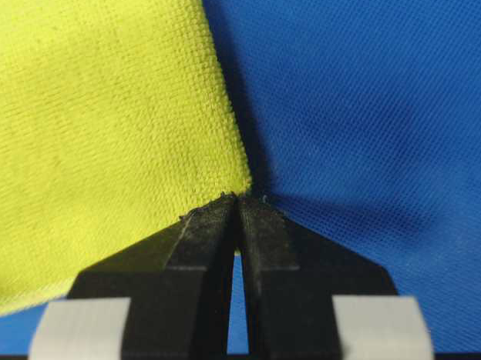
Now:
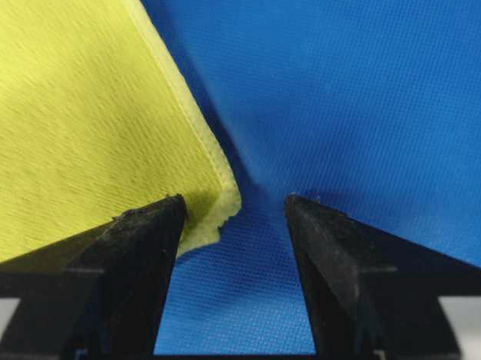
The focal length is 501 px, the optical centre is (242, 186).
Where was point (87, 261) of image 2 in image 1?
on the gripper
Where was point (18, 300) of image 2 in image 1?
on the gripper
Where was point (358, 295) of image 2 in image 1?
on the gripper
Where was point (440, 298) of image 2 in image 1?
on the gripper
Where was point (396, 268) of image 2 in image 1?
on the gripper
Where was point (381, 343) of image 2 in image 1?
on the gripper
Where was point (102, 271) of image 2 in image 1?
on the gripper
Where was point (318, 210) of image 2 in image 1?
on the gripper
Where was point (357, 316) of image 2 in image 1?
on the gripper
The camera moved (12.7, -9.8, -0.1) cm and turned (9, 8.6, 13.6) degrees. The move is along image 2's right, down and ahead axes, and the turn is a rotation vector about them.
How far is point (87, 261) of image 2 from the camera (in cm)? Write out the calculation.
Same point in image 1: it moves with the camera, so can't triangulate
Estimated depth ≈ 9.3 cm
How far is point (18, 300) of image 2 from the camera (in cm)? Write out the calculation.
Same point in image 1: it moves with the camera, so can't triangulate
Estimated depth ≈ 7.9 cm
